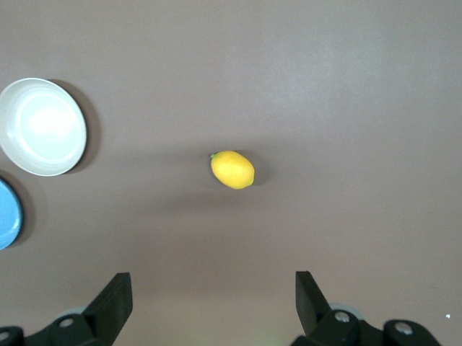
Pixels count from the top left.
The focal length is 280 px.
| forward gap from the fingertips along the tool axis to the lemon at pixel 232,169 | 34.7 cm. |
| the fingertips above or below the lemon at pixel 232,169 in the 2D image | Below. |
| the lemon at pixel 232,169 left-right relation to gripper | Right. |
